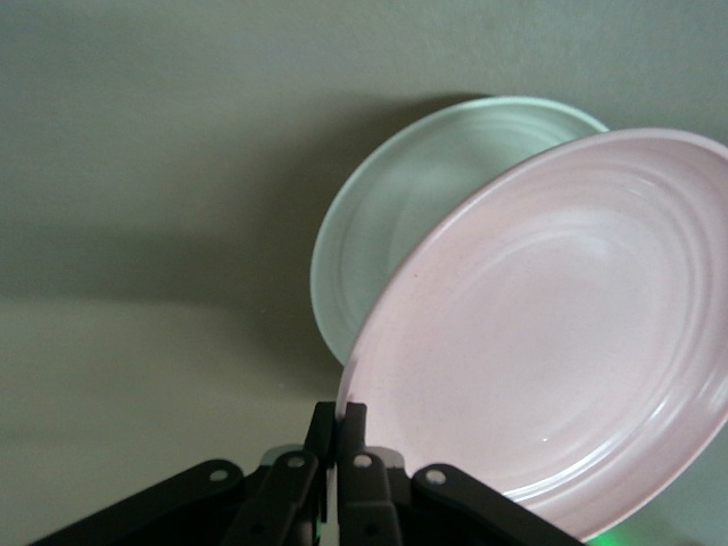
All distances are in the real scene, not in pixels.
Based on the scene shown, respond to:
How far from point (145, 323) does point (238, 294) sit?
59 millimetres

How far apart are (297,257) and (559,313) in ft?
0.481

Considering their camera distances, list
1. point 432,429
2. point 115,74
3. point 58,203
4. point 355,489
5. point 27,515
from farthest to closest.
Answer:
point 27,515 > point 58,203 > point 115,74 > point 432,429 > point 355,489

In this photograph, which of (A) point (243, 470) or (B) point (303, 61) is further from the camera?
(A) point (243, 470)

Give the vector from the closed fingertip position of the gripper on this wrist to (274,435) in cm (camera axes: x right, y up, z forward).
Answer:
(-5.8, -5.4, 16.1)

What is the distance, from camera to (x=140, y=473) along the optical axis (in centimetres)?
32.4

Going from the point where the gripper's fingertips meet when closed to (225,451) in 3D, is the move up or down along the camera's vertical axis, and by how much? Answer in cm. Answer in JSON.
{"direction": "down", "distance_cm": 6.6}

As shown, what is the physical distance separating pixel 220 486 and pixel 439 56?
203 millimetres

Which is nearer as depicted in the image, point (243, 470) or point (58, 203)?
point (58, 203)

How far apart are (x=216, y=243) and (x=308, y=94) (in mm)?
94

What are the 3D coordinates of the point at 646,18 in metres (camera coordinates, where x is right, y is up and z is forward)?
(0.140, 0.130, 0.219)

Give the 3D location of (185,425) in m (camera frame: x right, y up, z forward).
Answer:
(-0.127, -0.104, 0.307)

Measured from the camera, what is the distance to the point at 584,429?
0.632ft

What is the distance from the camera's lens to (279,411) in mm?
314

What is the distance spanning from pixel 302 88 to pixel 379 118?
0.041 m

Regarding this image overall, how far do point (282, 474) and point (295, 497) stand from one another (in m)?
0.016

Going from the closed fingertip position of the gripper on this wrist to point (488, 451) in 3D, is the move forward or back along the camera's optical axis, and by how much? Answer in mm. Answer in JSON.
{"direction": "forward", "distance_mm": 23}

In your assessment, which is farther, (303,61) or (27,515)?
(27,515)

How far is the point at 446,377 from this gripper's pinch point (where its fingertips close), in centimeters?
4.7

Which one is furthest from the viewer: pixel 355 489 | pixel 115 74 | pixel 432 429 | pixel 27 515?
pixel 27 515

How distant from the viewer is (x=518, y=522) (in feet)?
0.309

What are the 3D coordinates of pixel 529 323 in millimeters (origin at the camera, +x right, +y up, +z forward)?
(60, -17, 163)

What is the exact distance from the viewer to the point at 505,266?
0.491 feet

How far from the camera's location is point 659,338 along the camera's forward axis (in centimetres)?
17.9

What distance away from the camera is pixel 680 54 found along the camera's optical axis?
0.755ft

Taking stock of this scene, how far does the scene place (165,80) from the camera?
200mm

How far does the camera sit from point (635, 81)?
233 millimetres
